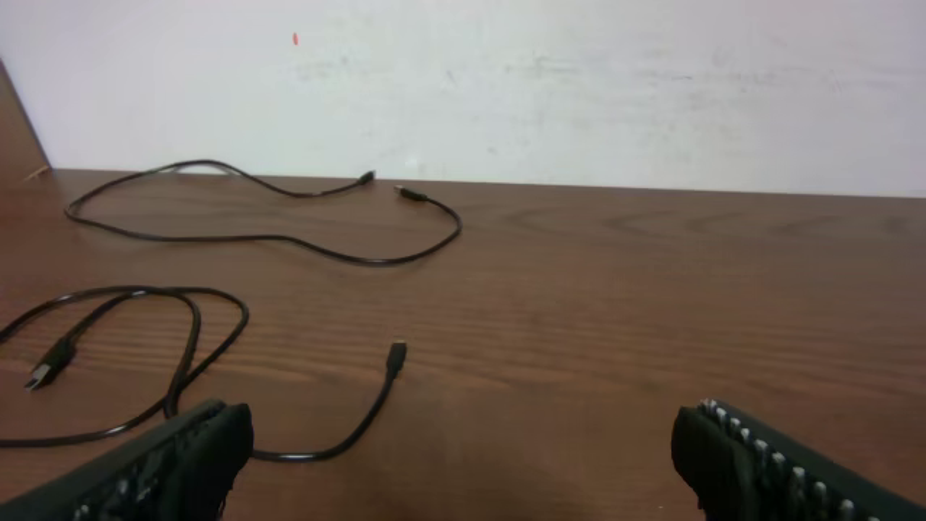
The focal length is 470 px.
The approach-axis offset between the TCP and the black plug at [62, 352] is 194mm.
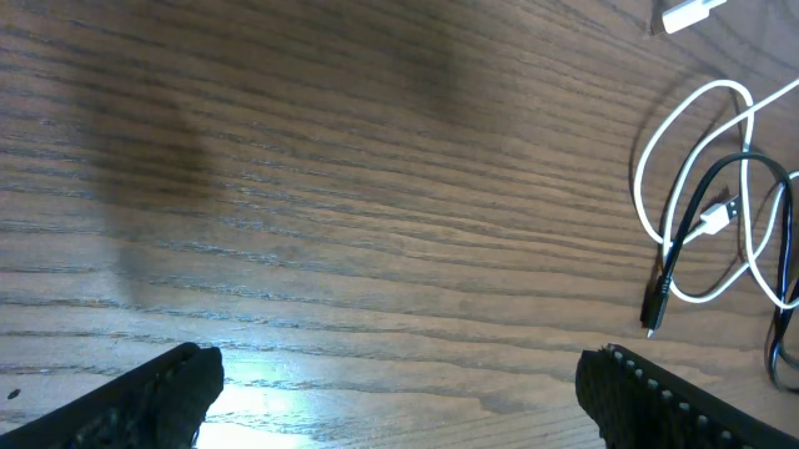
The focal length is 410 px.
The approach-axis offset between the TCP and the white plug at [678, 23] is 152mm.
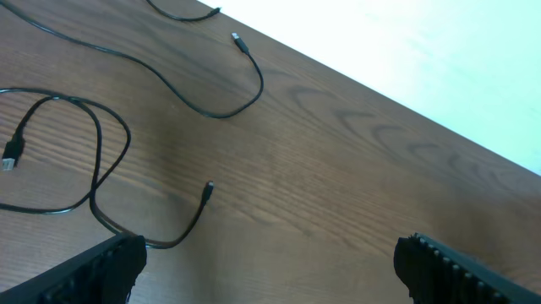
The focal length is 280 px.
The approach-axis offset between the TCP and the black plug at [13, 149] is 223mm.
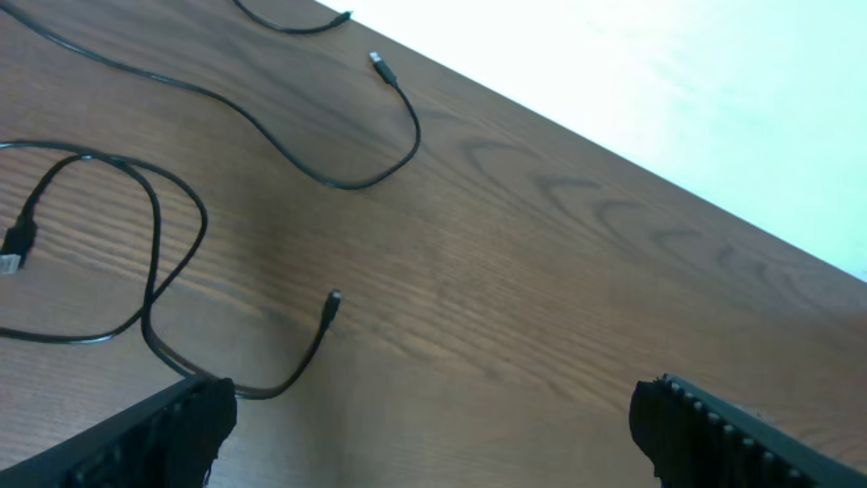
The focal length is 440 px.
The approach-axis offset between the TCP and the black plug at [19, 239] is 222mm.
